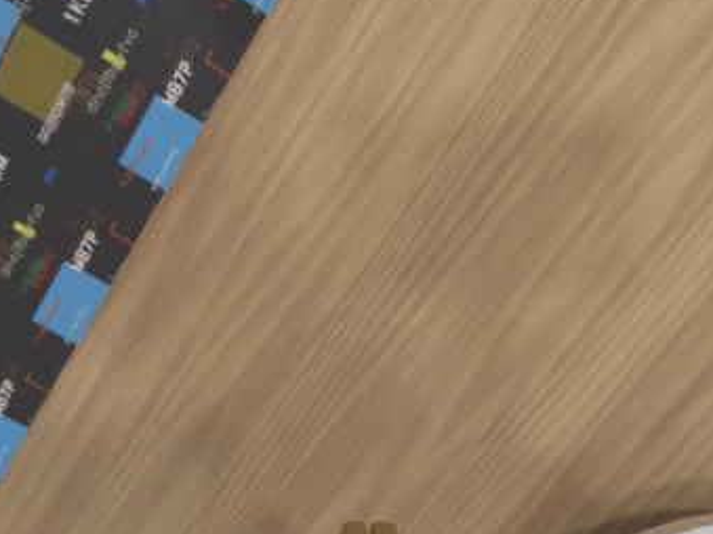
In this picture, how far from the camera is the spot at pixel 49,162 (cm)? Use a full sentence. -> The spot at pixel 49,162 sits 98.4 centimetres from the camera.
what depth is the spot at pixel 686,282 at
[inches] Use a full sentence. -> Measured from the camera, the spot at pixel 686,282 is 8.5 inches away.
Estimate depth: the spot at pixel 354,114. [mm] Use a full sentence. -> The spot at pixel 354,114 appears at a camera distance of 203 millimetres.
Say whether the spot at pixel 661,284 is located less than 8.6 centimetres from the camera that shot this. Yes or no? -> No.
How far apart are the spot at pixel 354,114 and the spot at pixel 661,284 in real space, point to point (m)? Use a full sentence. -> Taking depth into account, the spot at pixel 354,114 and the spot at pixel 661,284 are 0.090 metres apart.
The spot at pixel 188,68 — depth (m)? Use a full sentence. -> In camera coordinates, the spot at pixel 188,68 has a depth of 0.949 metres.
